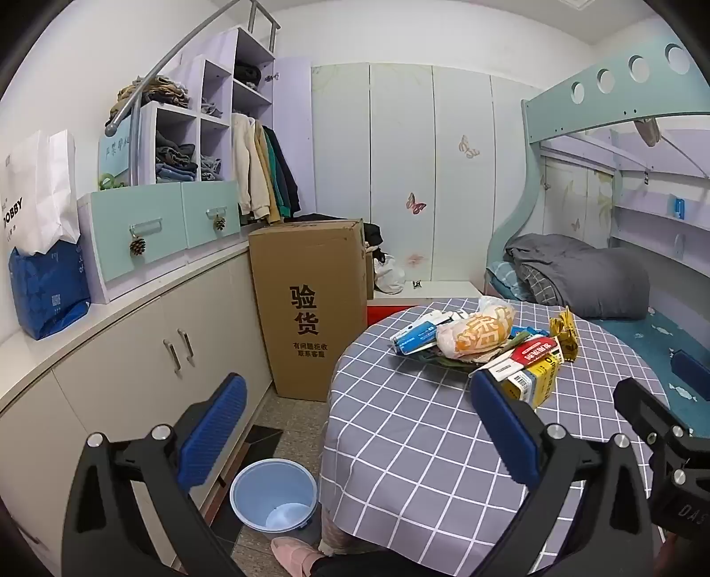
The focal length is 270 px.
**Depth to the blue bucket seen at (x=273, y=495), please.**
~68.8 cm

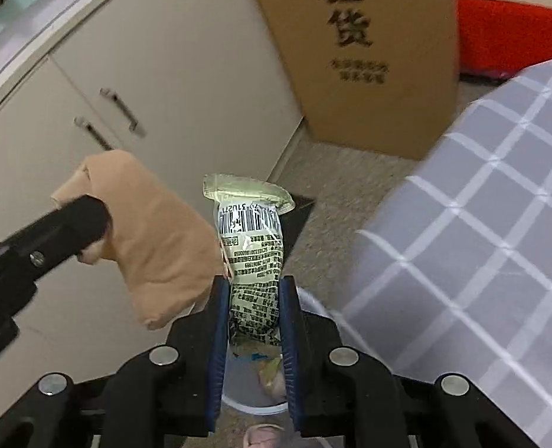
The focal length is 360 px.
**Depth to the crumpled green-and-white snack wrapper seen at (x=252, y=258), please.**
~12.0 cm

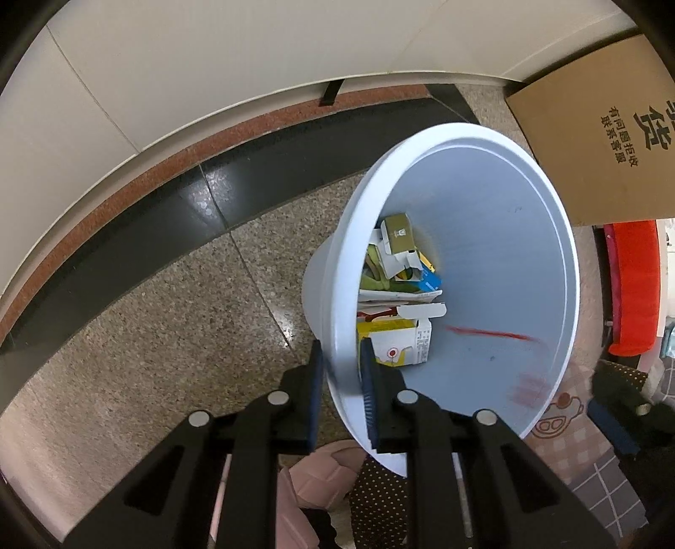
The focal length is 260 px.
**Depth to point (x=456, y=131), please.**
~12.2 cm

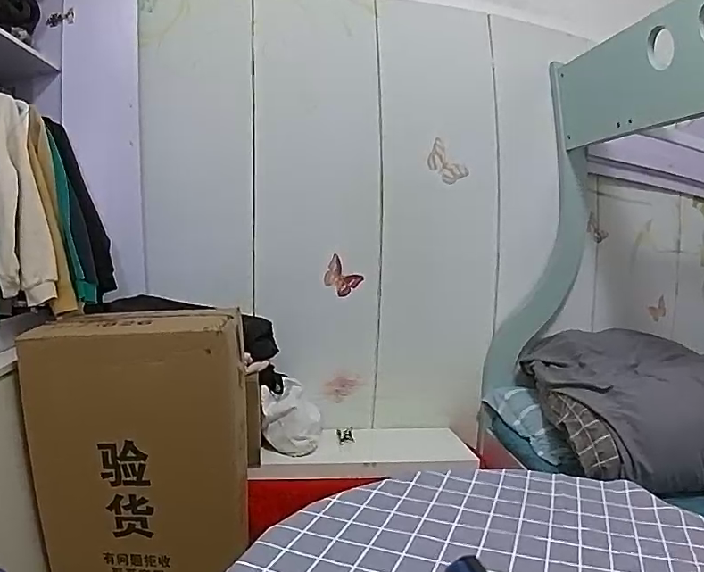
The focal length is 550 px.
**Depth to point (x=566, y=139), please.**
~176.5 cm

